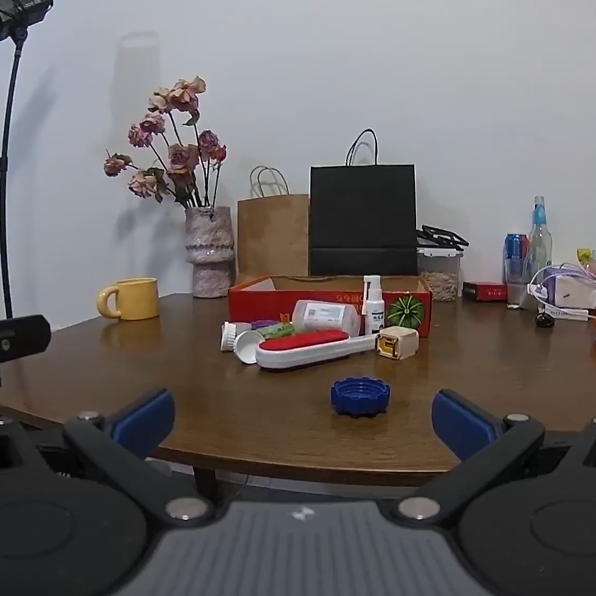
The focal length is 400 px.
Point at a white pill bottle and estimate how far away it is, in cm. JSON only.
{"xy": [325, 314], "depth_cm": 54.2}
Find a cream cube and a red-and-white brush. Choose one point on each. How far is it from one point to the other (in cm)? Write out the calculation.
Cream cube: at (397, 342), depth ≈ 48.8 cm
Red-and-white brush: at (304, 347), depth ≈ 46.7 cm
Offset across the image ≈ 11.8 cm
Depth offset = 48.8 − 46.7 = 2.1 cm
Total distance = √(offset across the image² + depth offset²) = √(11.8² + 2.1²) = 12.0 cm
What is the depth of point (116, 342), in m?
0.591
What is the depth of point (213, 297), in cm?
101.8
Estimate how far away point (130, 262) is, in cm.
119.0
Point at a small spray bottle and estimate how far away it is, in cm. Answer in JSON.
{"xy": [373, 306], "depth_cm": 56.6}
